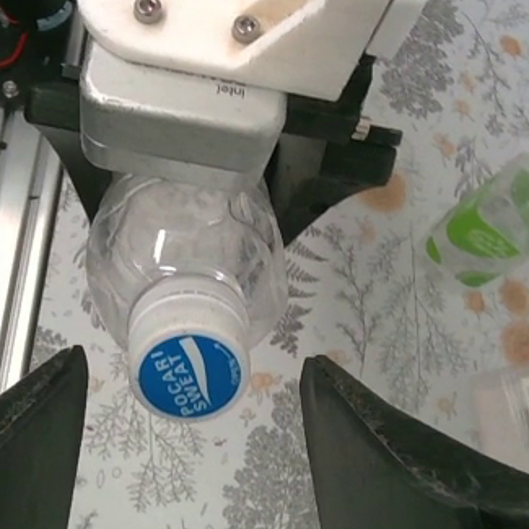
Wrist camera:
Q1. Suppose a camera move to centre the small green bottle @ (528, 205) is too large. Which side of centre will the small green bottle @ (528, 205) end up on, right or left?
1. left
2. right
A1. 1. left

Q2. If the small green bottle @ (528, 205) were knocked straight sideways toward the closer of the photo's left and right edges, which edge would it head for, right or left?
1. left
2. right
A2. 2. right

Q3. Relative to the small green bottle @ (528, 205), does the white bottle cap @ (187, 324) belong to the foreground or the background of the shot?
1. the background
2. the foreground
A3. 2. the foreground

